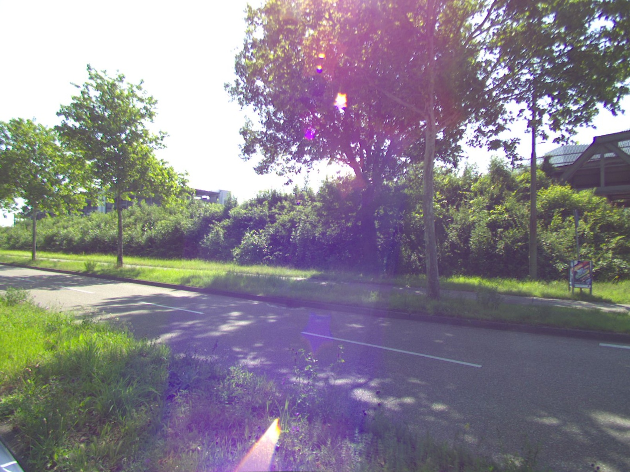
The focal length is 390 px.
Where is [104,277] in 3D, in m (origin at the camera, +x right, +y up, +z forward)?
(-10.34, -2.00, 18.63)

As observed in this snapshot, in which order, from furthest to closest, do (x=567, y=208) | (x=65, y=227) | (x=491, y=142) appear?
1. (x=65, y=227)
2. (x=567, y=208)
3. (x=491, y=142)

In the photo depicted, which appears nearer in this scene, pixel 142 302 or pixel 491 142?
pixel 142 302

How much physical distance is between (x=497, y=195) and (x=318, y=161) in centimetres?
1116

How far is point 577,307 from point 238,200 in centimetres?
3413

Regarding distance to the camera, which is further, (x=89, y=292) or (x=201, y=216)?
(x=201, y=216)

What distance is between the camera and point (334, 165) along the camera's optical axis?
25565mm

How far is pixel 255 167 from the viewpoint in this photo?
78.9 feet

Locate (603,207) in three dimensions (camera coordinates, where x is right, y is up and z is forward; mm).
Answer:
(15589, 1510, 22422)

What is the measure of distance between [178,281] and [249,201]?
2277 centimetres

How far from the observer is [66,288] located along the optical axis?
14554mm

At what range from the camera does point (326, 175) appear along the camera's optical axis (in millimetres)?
34931

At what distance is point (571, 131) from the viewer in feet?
39.8

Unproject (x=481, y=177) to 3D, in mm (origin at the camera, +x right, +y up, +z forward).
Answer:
(11039, 3795, 27052)

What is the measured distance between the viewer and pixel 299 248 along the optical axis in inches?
1083

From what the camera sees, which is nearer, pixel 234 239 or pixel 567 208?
pixel 567 208

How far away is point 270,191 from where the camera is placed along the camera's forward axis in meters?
38.4

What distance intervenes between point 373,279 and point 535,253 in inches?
273

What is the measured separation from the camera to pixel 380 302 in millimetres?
10476

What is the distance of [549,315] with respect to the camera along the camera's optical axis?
344 inches

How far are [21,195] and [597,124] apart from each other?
124ft

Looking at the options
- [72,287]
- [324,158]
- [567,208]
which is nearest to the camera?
[72,287]

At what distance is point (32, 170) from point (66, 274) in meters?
13.5
